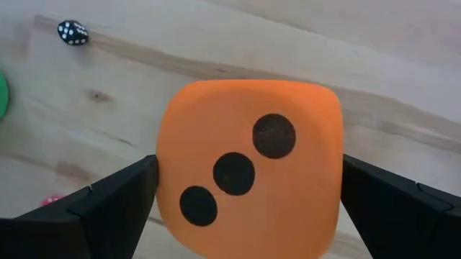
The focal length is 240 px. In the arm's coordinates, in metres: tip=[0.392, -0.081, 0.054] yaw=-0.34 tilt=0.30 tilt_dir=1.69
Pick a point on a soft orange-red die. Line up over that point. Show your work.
Soft orange-red die: pixel (250, 142)
Spot straight below the gripper: (252, 167)
Error right in the image ≈ -0.001 m
Error up in the image ≈ 0.015 m
Image right, in the arm's axes = (cos(yaw), sin(yaw)) = (cos(-0.34), sin(-0.34)) = (0.943, -0.333)
Image up, in the arm's axes = (-sin(yaw), cos(yaw)) = (0.333, 0.943)
Move = error right · image right + error up · image up = -0.001 · (0.943, -0.333) + 0.015 · (0.333, 0.943) = (0.004, 0.014) m
Target = tip + move = (0.392, -0.081) + (0.004, 0.014) = (0.396, -0.067) m
Distance to move = √(0.004² + 0.014²) = 0.015 m
Lined up before moving (within 0.02 m)? 0.015 < 0.02, so yes
